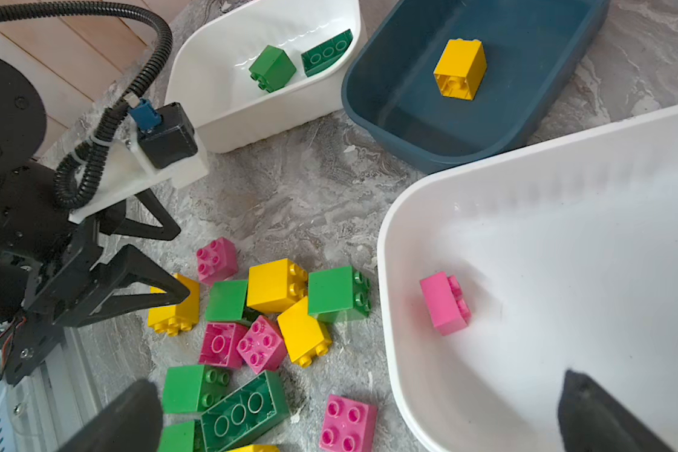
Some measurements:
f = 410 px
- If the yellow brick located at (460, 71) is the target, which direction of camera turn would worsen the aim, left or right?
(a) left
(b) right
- a
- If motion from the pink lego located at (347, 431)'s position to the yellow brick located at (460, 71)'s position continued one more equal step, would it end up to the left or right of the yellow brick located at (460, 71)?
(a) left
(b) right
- b
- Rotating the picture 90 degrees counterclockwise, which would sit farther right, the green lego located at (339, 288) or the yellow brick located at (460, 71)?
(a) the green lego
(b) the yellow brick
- a
